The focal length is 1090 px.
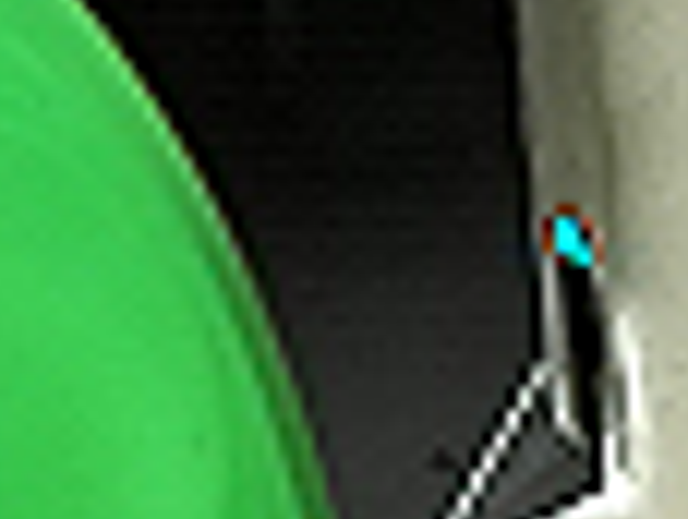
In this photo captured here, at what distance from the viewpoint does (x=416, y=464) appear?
0.47m

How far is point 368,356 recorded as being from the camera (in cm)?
47.0

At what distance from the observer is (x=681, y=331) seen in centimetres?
73.8

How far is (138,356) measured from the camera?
6.41 inches

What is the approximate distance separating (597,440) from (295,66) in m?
0.21

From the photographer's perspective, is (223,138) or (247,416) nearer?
(247,416)

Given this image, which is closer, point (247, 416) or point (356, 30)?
point (247, 416)

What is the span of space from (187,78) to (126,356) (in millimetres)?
344

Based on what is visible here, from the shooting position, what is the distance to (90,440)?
0.551ft

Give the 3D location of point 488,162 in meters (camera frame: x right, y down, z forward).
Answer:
(0.056, -0.039, 0.462)

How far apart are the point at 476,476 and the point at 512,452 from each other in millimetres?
18

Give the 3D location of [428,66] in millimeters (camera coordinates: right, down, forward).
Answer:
(33, -80, 466)

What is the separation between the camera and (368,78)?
0.47 m

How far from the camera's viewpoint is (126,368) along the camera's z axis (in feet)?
0.54

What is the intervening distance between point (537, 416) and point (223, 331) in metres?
0.36

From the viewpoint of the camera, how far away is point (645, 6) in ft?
2.36

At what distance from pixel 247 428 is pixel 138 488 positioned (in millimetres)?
51

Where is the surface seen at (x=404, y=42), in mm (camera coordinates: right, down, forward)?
(24, -91, 468)

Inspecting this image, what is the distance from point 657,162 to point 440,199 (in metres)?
0.30

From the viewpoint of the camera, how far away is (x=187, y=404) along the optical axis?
16.2cm
